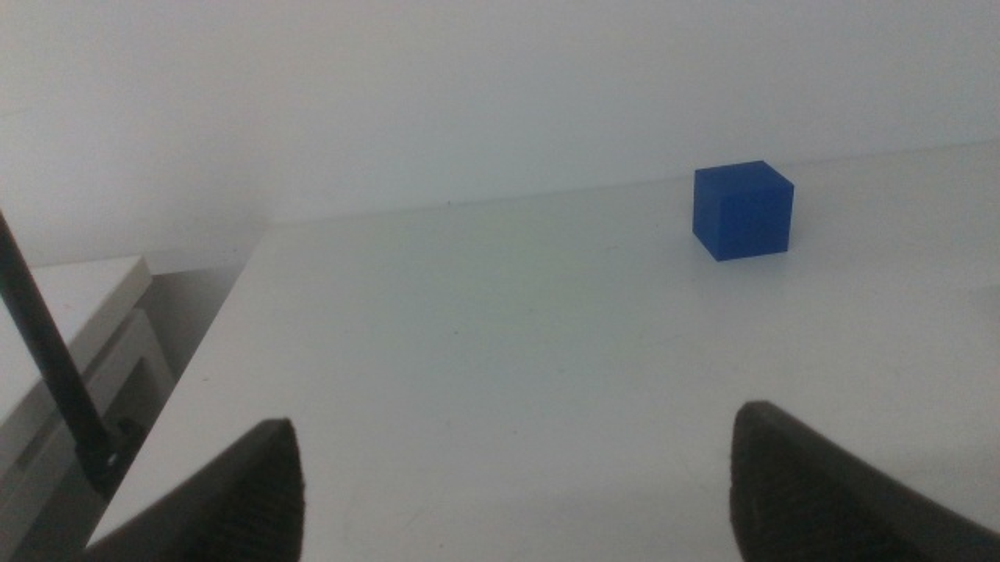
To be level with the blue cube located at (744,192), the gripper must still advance 0.368m.
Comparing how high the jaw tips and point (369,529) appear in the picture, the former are higher.
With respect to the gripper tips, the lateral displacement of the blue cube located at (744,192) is 0.163m right.
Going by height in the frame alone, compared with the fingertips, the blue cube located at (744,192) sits higher.
